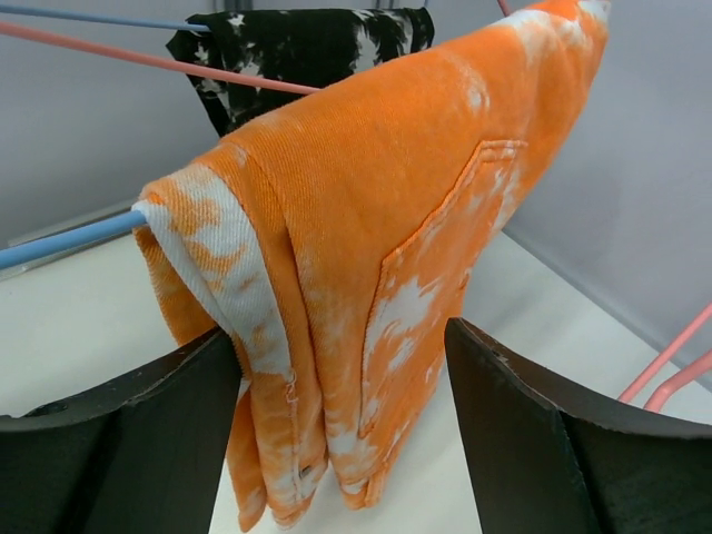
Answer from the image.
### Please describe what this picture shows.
An orange and white mottled garment hangs over a thin blue rod between two dark gripper fingers, with a black patterned cloth hanging behind it above a white surface.

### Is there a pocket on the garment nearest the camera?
Yes, a stitched pocket is visible on that garment.

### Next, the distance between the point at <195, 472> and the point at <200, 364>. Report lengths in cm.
2.5cm.

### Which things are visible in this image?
An orange and white garment, a black patterned cloth, blue and pink rods, a white surface, grey walls and two dark gripper fingers are visible.

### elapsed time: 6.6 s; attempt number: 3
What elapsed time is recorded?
The recorded elapsed time is 6.6 s.

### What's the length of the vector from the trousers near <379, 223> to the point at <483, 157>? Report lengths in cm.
7.0cm.

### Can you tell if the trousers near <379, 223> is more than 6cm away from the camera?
Yes.

